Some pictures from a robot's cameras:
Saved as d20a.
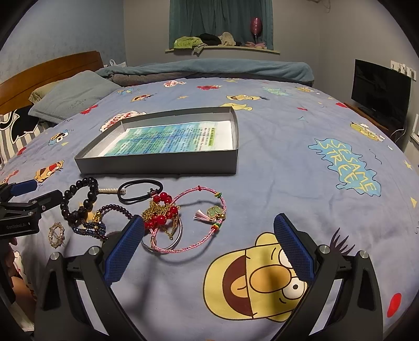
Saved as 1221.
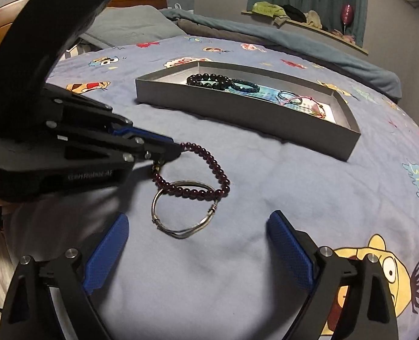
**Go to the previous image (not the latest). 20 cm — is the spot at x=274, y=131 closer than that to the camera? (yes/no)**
No

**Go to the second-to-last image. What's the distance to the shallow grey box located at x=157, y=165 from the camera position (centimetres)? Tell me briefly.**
Depth: 21 cm.

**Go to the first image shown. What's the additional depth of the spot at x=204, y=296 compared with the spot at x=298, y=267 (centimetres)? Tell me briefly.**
Approximately 4 cm.

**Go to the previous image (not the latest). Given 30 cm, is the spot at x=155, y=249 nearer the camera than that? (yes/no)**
Yes

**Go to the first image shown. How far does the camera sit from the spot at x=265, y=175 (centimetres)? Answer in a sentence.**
I'd estimate 20 cm.

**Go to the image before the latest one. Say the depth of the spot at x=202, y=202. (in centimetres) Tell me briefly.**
17 cm.

